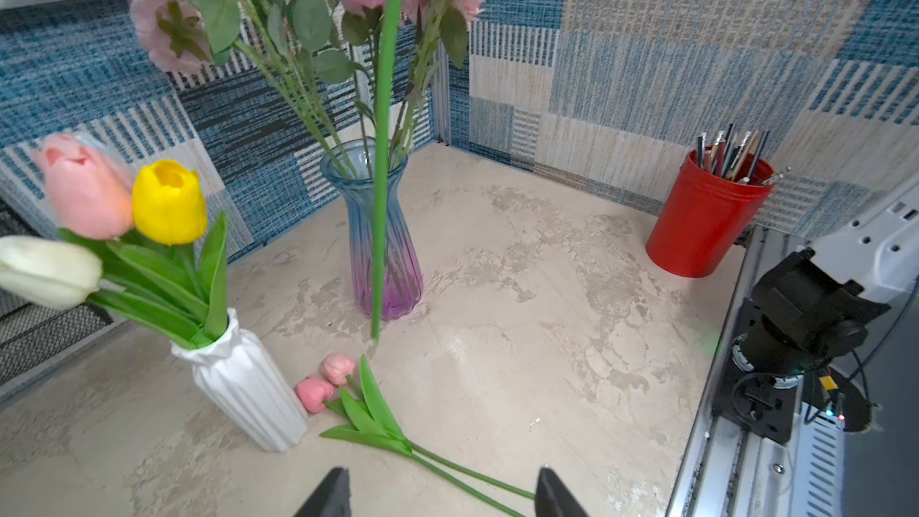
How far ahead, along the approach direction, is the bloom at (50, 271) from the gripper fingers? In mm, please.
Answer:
approx. 97 millimeters
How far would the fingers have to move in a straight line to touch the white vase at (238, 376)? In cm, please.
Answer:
approx. 27.3 centimeters
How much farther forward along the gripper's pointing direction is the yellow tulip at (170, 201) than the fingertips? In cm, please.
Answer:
approx. 11.7 centimeters
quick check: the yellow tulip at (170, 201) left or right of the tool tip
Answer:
left
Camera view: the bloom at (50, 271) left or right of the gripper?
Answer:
left
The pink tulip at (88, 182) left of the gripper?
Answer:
yes
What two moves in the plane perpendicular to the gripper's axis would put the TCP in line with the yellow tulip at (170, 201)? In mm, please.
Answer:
left by 143 millimeters, then up by 46 millimeters
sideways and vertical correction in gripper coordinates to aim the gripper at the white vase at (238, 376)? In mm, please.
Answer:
left by 180 millimeters, then down by 109 millimeters
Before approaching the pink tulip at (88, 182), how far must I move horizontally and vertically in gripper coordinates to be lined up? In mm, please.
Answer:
left by 178 millimeters, then up by 56 millimeters
